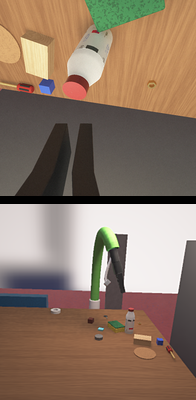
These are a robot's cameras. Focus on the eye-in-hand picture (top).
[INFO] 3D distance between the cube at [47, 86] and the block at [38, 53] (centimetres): 9.4
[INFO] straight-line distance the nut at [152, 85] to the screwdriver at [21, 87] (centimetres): 33.3
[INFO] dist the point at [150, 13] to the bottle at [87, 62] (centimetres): 10.9
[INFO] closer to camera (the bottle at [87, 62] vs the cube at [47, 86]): bottle
